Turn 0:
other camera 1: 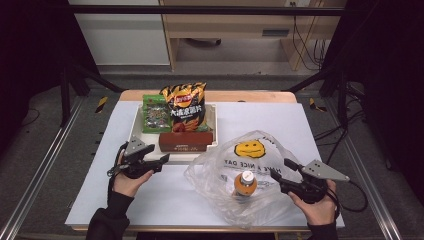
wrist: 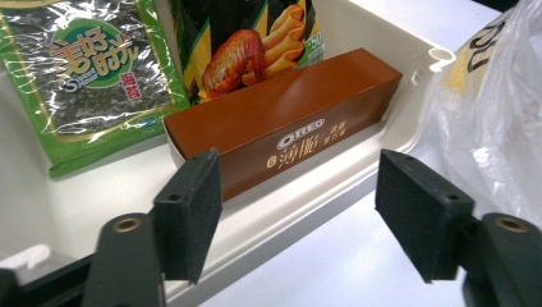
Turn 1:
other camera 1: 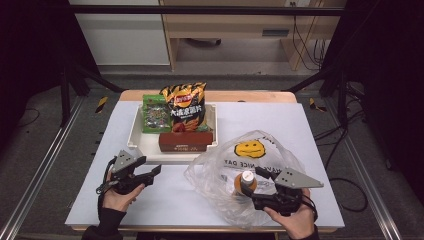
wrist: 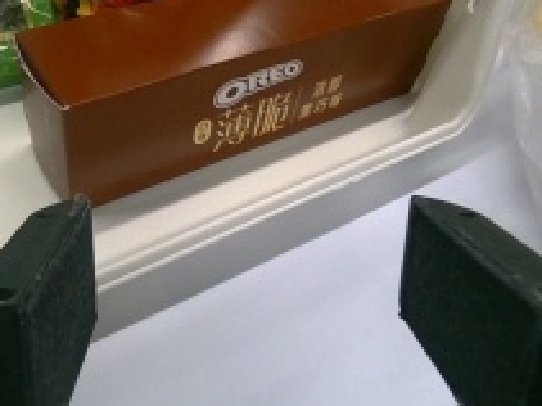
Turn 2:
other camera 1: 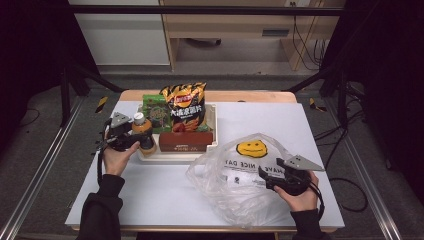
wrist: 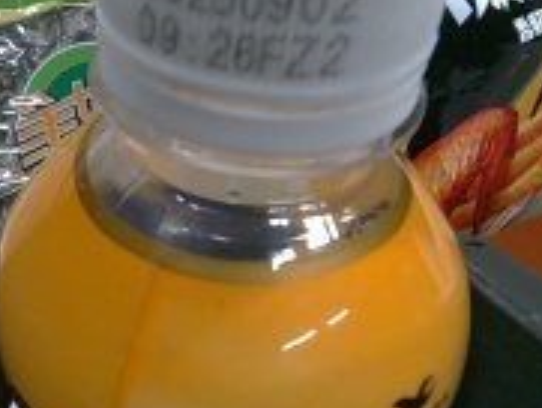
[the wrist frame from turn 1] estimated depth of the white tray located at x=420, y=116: 26.6 cm.
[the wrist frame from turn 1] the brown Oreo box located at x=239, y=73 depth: 20.7 cm.
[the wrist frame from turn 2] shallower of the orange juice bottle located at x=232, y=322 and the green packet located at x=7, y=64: The orange juice bottle.
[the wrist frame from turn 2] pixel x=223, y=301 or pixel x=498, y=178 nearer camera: Pixel x=223, y=301.
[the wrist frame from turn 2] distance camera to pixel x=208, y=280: 6.3 cm.
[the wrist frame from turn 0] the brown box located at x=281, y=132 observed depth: 18.0 cm.
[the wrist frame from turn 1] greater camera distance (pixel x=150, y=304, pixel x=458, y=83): Pixel x=458, y=83.
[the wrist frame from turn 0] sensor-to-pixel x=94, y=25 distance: 19.9 cm.
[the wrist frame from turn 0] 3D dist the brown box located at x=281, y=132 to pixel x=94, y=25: 15.8 cm.
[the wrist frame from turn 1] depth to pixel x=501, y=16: 22.9 cm.
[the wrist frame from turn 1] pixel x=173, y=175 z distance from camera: 22.5 cm.
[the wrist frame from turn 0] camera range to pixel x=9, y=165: 16.7 cm.
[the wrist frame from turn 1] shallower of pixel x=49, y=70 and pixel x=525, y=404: Pixel x=525, y=404.
